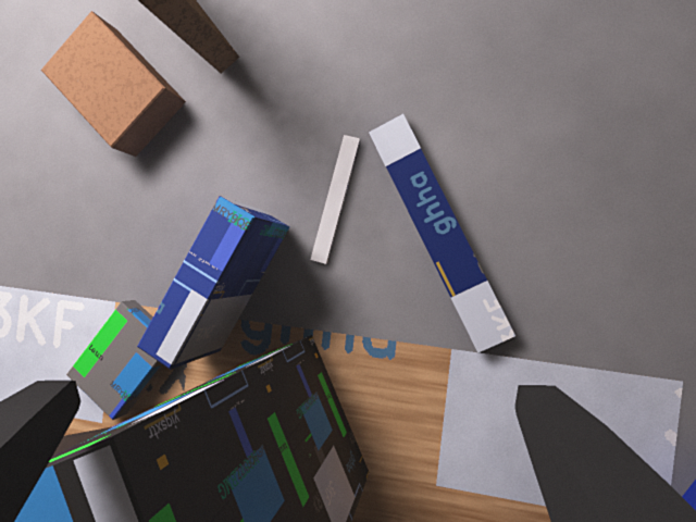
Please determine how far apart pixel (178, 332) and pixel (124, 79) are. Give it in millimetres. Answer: Around 142mm
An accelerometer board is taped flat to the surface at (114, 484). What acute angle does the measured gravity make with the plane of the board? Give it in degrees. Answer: Around 90 deg
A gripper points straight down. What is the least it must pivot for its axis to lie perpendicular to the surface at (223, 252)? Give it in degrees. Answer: Around 0 deg
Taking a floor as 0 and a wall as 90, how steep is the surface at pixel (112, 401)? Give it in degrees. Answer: Around 0 deg
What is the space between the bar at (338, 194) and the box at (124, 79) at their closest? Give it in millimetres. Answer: Around 95mm
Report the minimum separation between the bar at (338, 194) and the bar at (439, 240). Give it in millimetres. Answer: Around 6mm
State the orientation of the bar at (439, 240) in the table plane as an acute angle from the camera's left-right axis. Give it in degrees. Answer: Around 64 deg
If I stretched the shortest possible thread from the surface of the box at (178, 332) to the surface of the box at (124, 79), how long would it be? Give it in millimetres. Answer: Around 76mm
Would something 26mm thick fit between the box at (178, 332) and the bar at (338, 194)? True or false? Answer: False
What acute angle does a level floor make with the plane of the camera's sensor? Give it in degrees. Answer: Around 10 deg
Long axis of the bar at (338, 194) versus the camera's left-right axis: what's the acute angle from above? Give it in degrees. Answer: Around 75 deg
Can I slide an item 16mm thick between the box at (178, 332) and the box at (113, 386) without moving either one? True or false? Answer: False
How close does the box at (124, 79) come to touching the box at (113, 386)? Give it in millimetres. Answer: Around 83mm
